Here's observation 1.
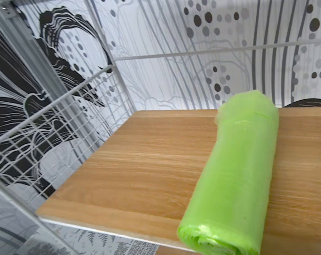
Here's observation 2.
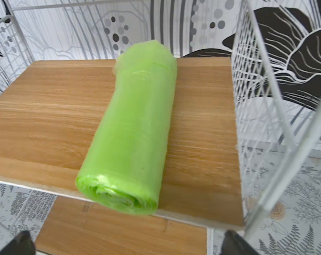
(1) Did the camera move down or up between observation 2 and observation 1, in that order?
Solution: up
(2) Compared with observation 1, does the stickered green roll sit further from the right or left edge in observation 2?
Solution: right
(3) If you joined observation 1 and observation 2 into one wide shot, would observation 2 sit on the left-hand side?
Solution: no
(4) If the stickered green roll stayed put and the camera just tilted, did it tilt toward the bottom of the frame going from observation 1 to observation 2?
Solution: yes
